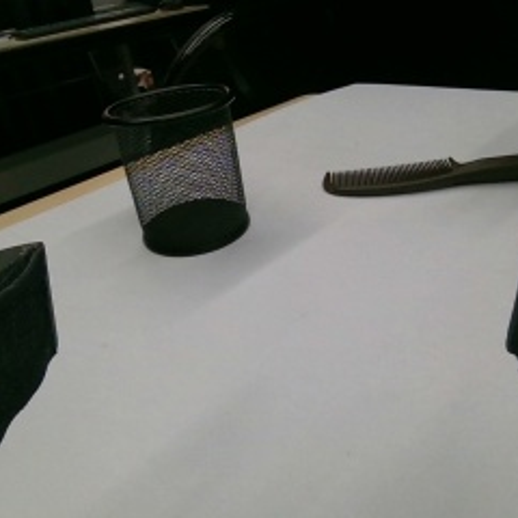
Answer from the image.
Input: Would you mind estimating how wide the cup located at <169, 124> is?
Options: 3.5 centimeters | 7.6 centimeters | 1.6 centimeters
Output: 7.6 centimeters
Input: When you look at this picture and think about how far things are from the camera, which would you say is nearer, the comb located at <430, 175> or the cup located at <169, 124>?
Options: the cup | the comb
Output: the cup
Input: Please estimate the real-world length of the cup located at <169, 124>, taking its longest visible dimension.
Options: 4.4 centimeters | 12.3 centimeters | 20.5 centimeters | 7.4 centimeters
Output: 12.3 centimeters
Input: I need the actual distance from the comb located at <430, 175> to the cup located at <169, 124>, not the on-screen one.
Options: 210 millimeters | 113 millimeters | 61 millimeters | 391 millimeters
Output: 210 millimeters
